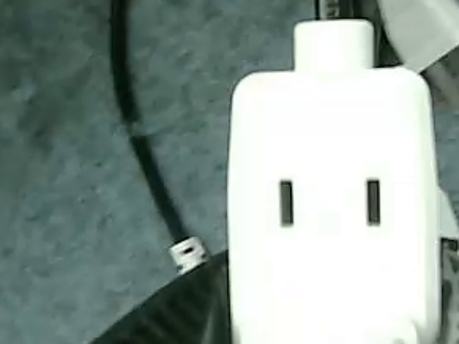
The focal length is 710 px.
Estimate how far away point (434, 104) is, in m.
0.199
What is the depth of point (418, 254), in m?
0.103
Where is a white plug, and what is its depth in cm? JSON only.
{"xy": [333, 201], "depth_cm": 10.5}
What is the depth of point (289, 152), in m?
0.106
